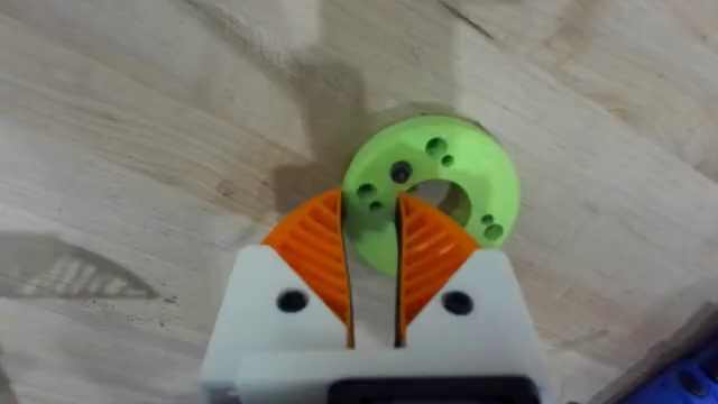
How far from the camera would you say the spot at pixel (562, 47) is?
19.5 centimeters
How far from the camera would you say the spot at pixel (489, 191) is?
20.8 centimeters
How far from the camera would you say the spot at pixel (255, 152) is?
20.5 centimeters
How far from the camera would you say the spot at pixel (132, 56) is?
18.1 centimeters
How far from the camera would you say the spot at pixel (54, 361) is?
26.1 centimeters
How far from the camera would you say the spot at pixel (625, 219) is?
24.3 centimeters
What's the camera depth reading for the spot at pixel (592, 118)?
21.2 centimeters
